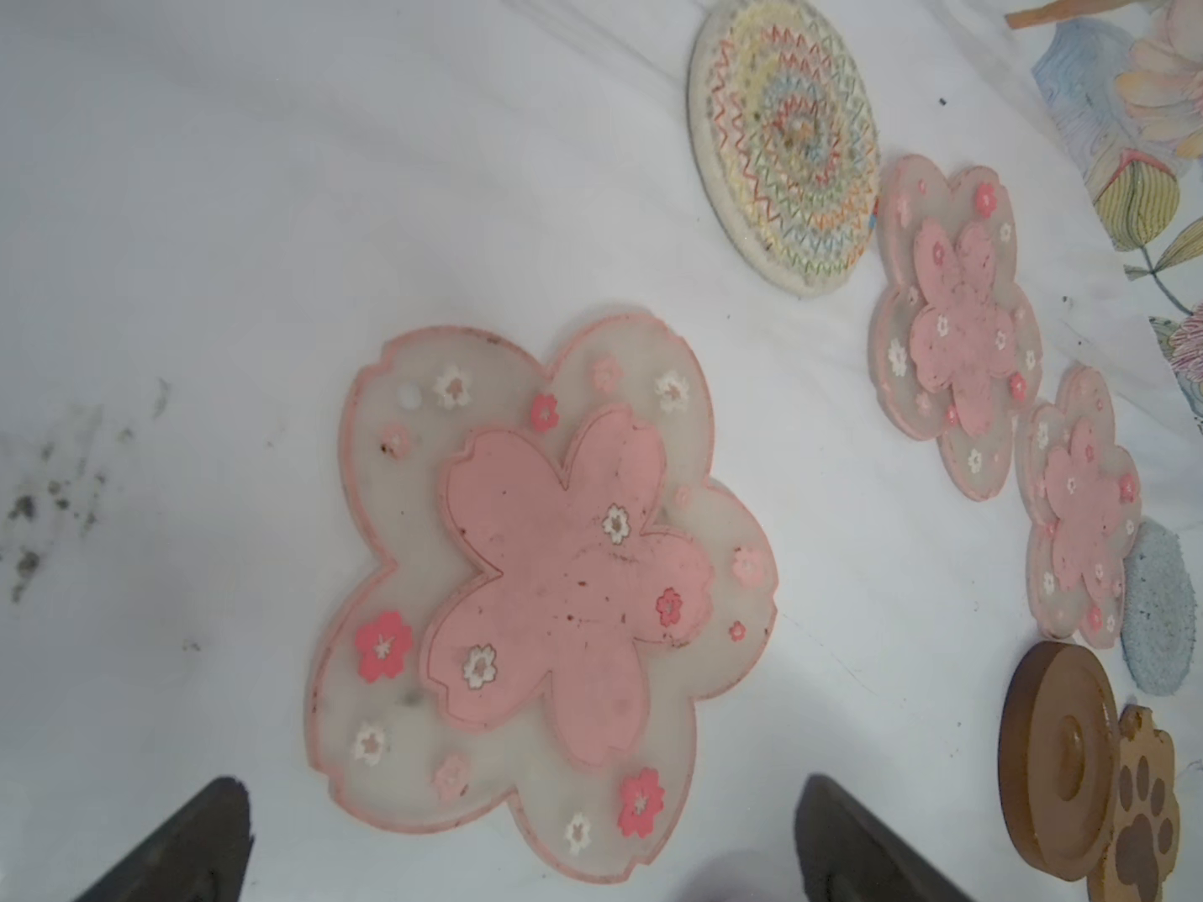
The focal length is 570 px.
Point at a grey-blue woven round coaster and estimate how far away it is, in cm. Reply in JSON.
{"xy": [1162, 611], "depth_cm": 36.8}
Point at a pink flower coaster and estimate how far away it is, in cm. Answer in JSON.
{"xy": [561, 607], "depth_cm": 16.4}
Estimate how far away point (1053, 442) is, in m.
0.314
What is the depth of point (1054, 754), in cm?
28.7
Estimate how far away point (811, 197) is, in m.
0.218
